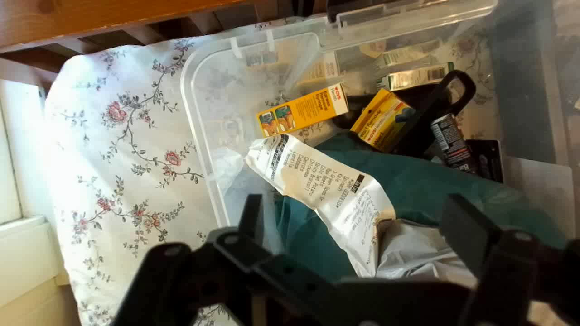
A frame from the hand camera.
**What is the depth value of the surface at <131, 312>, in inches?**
3.2 inches

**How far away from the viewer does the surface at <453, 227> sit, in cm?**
14.9 centimeters

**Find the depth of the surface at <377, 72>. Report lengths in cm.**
52.0 centimeters

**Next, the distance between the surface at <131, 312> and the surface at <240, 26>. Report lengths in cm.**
50.6 centimeters

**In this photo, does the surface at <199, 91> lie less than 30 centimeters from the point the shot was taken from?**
no

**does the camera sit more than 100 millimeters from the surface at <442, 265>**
yes

